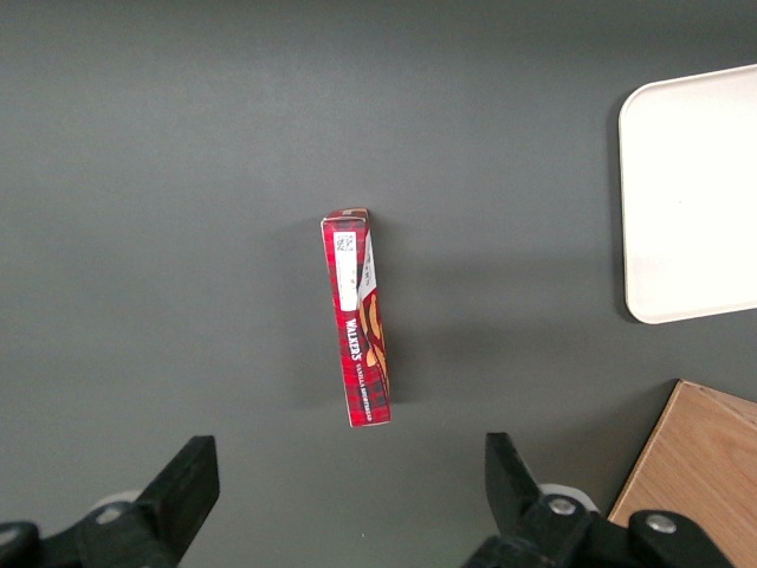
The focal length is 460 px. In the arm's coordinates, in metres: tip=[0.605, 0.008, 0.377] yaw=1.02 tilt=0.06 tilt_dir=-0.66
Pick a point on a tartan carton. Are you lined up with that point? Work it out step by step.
Tartan carton: pixel (345, 230)
Where the gripper would land: (370, 270)
Error right in the image ≈ -0.018 m
Error up in the image ≈ 0.047 m
Image right, in the arm's axes = (cos(yaw), sin(yaw)) = (cos(1.02), sin(1.02)) = (0.523, 0.852)
Image up, in the arm's axes = (-sin(yaw), cos(yaw)) = (-0.852, 0.523)
Move = error right · image right + error up · image up = -0.018 · (0.523, 0.852) + 0.047 · (-0.852, 0.523) = (-0.049, 0.009) m
Target = tip + move = (0.605, 0.008) + (-0.049, 0.009) = (0.556, 0.017) m
Distance to move = √((-0.049)² + 0.009²) = 0.050 m
Lined up (within 0.02 m)? 0.050 ≥ 0.02, so no
